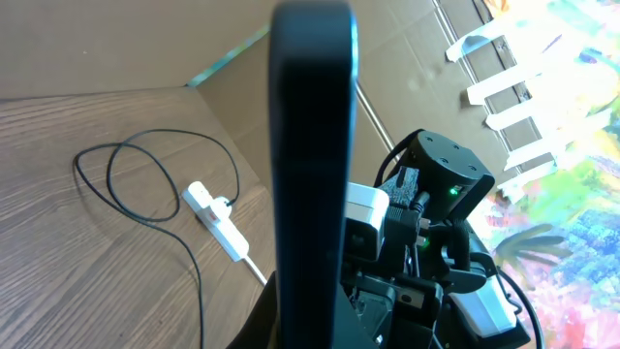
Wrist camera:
Along the viewing direction, how far away is the spot at pixel column 232, row 277, in inches? Approx. 27.5 in
Along the viewing direction, how far away is the spot at pixel column 421, row 70, in inches? Approx. 37.6 in
Along the viewing direction, how far away is the spot at pixel column 504, row 124, in inches? Approx. 38.6 in
Along the viewing direction, how far away is the spot at pixel column 604, row 147, in inches? Approx. 38.3 in
Along the viewing direction, how far away is the spot at pixel column 384, row 300, in inches? Approx. 7.4 in
Along the viewing direction, how far away is the spot at pixel column 77, row 311, in inches? Approx. 15.7 in
From where this photo was taken, how far away is the spot at pixel column 568, row 323, in inches? Approx. 46.0 in
